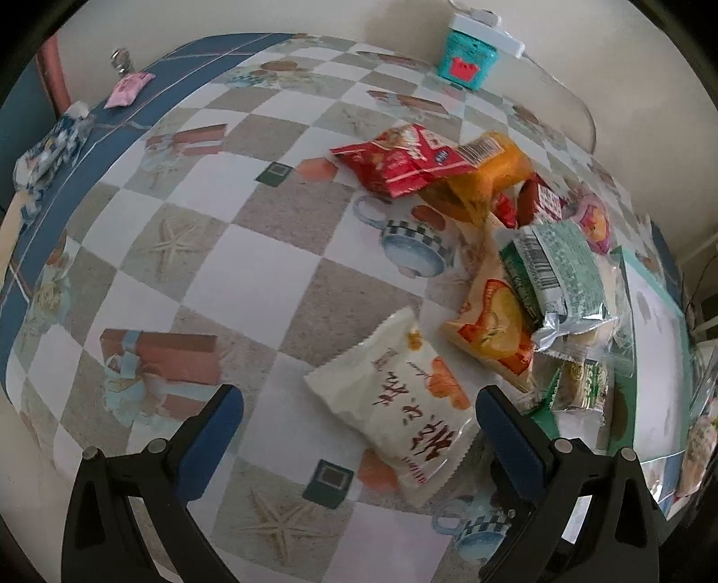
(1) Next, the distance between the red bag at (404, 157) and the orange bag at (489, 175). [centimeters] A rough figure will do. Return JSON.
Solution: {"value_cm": 7}
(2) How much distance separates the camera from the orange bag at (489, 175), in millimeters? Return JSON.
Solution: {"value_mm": 172}
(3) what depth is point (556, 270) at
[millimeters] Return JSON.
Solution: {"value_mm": 120}
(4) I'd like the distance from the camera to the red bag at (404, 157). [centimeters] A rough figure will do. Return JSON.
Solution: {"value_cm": 15}
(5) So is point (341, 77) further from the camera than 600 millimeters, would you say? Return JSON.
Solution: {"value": false}
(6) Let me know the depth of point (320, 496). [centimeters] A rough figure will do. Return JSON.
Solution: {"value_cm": 12}
